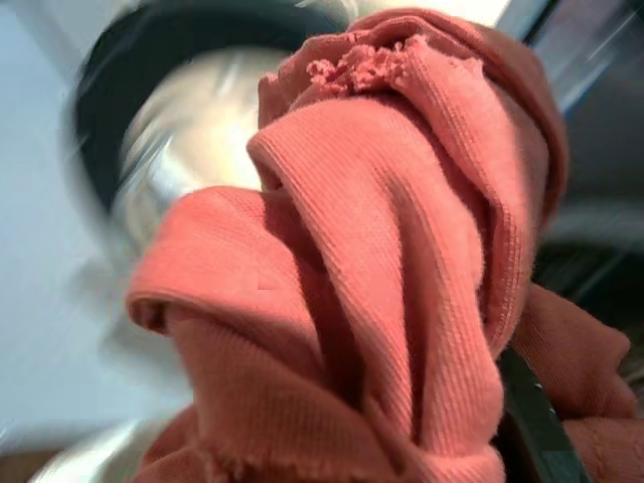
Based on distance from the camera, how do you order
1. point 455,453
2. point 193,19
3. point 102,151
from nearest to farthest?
point 455,453
point 193,19
point 102,151

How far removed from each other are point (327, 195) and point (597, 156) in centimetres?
36.8

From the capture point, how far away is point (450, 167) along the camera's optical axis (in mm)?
74

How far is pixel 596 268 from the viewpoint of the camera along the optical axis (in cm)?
38.5

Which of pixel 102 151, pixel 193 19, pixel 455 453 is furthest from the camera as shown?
pixel 102 151

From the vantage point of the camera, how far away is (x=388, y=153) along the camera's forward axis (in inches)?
2.85

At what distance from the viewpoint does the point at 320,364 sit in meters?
0.070

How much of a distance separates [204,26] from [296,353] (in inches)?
12.61

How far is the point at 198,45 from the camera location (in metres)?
0.323

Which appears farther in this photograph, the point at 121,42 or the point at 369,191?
the point at 121,42

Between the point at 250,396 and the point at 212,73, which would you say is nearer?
the point at 250,396

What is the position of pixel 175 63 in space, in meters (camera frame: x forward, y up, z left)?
(0.335, 0.154, 0.124)

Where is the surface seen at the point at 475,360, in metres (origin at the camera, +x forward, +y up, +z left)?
(0.063, -0.019, -0.024)

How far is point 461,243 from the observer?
6.8cm

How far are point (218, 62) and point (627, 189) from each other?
14.26 inches

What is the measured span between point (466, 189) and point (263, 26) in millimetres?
292

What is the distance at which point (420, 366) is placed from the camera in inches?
2.65

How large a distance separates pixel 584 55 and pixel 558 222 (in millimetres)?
150

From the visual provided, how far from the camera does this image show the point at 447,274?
2.61 inches

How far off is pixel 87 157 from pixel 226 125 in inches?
7.46

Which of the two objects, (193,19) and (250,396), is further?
(193,19)

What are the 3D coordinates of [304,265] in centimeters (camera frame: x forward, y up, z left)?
(7.2, -0.4, 0.3)

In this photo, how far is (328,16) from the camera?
11.87 inches
